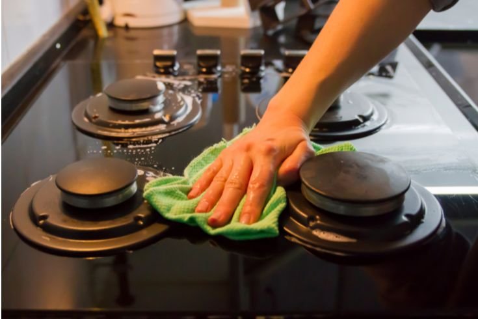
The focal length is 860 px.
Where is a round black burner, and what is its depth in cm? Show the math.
Location: (361, 194)
Opposite edges: (288, 201), (443, 217)
Span in the image = sqrt((443 - 288)**2 + (217 - 201)**2) = 156 px
True span ~ 15.6 cm
Depth = focal length * true span / span in the image = 860 * 15.6 / 156 = 86.0 cm
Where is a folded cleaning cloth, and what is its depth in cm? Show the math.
Location: (185, 208)
Opposite edges: (147, 200), (354, 150)
Span in the image = sqrt((354 - 147)**2 + (200 - 150)**2) = 213 px
True span ~ 21.9 cm
Depth = focal length * true span / span in the image = 860 * 21.9 / 213 = 88.4 cm
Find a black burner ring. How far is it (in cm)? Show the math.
Location: (84, 222)
Opposite edges: (12, 220), (168, 225)
Span in the image = sqrt((168 - 12)**2 + (225 - 220)**2) = 156 px
True span ~ 15.8 cm
Depth = focal length * true span / span in the image = 860 * 15.8 / 156 = 87.1 cm
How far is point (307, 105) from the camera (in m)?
1.001
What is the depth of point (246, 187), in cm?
90.5
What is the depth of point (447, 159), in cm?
101.7
